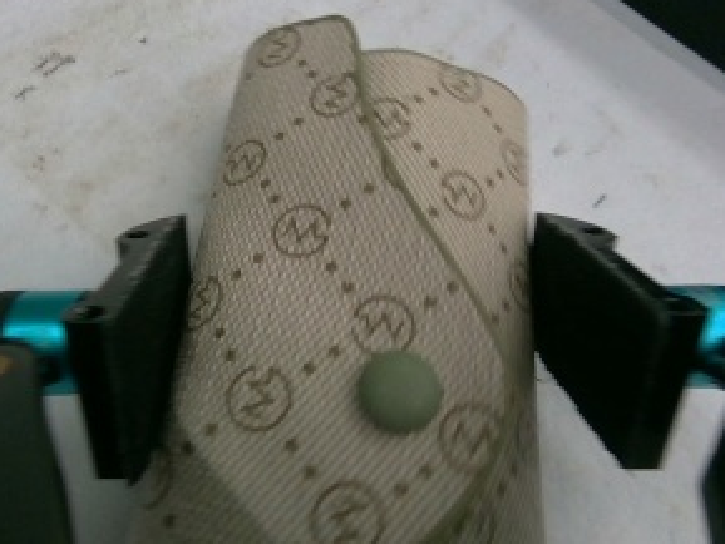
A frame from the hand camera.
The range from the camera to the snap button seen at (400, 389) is 0.07 m.
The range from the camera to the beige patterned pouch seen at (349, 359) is 0.07 m.
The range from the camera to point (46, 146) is 0.11 m.
